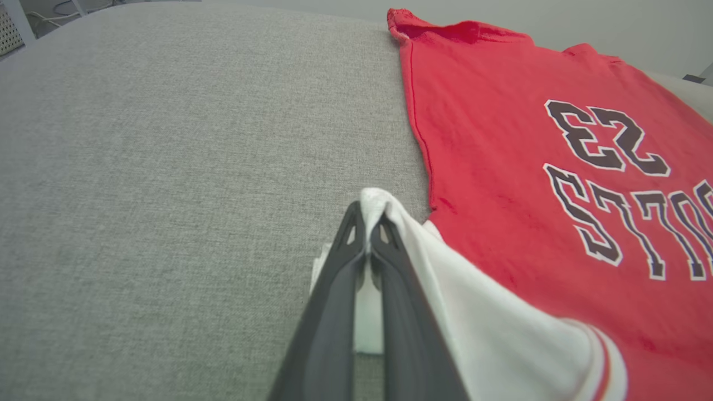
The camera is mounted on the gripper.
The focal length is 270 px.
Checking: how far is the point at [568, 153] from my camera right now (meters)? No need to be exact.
I'd say 0.20 meters.

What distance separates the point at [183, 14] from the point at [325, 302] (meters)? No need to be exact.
Around 0.36 meters.

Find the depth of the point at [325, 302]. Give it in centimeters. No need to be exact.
The depth is 6 centimeters.

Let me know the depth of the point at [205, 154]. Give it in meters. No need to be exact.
About 0.16 meters.

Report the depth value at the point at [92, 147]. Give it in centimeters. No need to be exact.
That's 16 centimeters.

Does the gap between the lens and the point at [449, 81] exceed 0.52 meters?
nope

